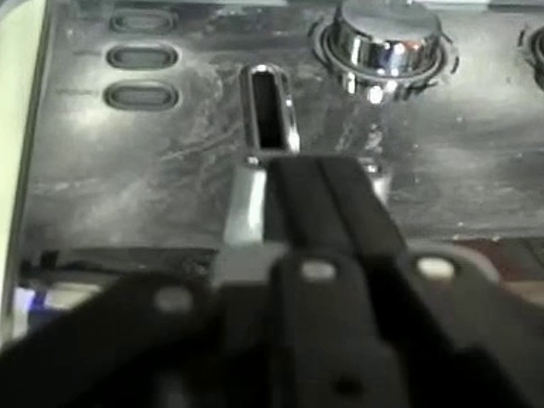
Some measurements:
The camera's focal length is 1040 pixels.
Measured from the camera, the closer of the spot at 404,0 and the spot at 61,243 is the spot at 61,243.
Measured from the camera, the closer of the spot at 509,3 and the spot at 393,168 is the spot at 393,168.
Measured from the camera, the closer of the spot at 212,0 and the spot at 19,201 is the spot at 19,201.
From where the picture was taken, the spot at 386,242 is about 0.143 meters away.
